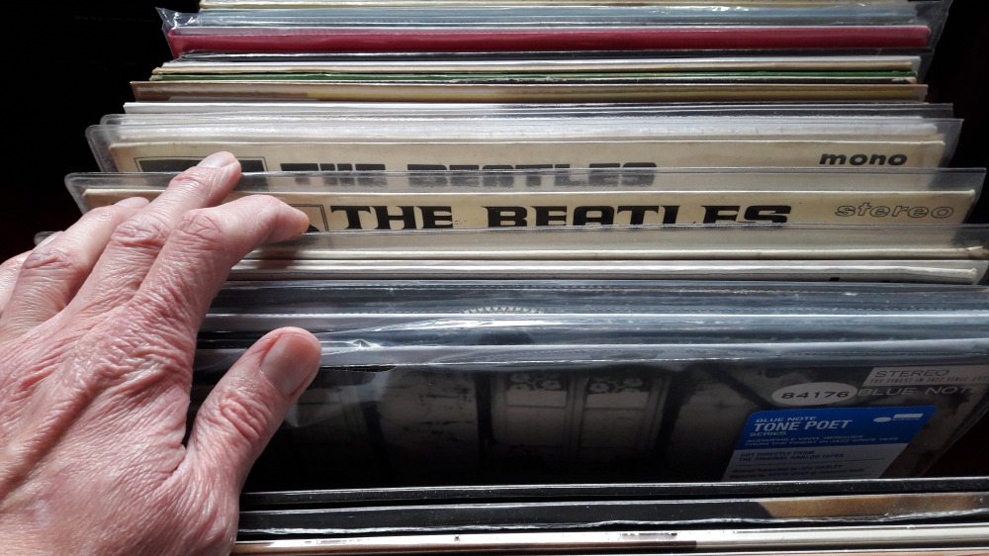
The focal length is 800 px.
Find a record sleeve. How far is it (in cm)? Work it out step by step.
Position in the image: (525, 142)
Edge pixels: (92, 142), (952, 142)
Size in pixels = 952 - 92 = 860 px
Physical size ≈ 30.9 cm
Distance from the camera = focal length * physical size / size in pixels = 800 * 30.9 / 860 = 28.7 cm
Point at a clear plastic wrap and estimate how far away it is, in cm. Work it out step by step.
Position in the image: (585, 195)
Edge pixels: (73, 195), (973, 202)
Size in pixels = sqrt((973 - 73)^2 + (202 - 195)^2) = 900 px
Physical size ≈ 31.6 cm
Distance from the camera = focal length * physical size / size in pixels = 800 * 31.6 / 900 = 28.1 cm
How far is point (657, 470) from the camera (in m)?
0.346
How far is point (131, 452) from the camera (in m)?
0.240
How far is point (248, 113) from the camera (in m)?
0.292
